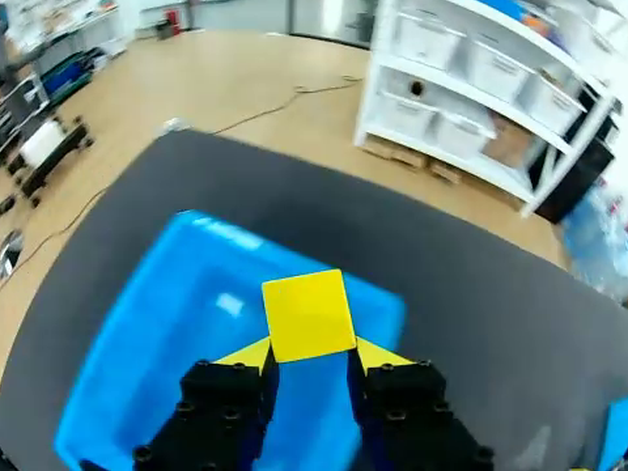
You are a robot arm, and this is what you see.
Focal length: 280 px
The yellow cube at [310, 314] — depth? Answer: 10.7 cm.
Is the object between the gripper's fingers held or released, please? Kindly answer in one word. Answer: Held
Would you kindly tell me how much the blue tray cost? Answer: I'm sorry, but the photo can't show how much the blue tray cost.
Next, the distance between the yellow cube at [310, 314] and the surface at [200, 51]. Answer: 306.0 cm.
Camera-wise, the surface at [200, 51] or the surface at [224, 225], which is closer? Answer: The surface at [224, 225].
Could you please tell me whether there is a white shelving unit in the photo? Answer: Yes, there is a white shelving unit in the background.
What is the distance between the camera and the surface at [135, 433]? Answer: 14.9 cm.
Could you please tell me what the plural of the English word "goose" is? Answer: The plural of "goose" is "geese".
